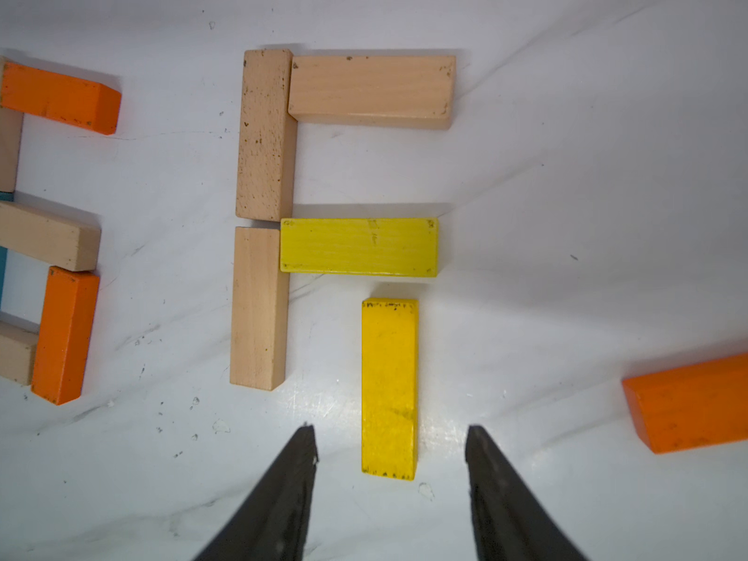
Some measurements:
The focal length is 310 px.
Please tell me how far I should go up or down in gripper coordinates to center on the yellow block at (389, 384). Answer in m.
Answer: 0.039 m down
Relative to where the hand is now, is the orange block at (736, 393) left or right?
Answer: Right
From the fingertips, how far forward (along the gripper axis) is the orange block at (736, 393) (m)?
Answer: Roughly 0.037 m
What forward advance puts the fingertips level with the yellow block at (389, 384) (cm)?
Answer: Roughly 6.3 cm
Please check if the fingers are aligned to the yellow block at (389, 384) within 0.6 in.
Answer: No
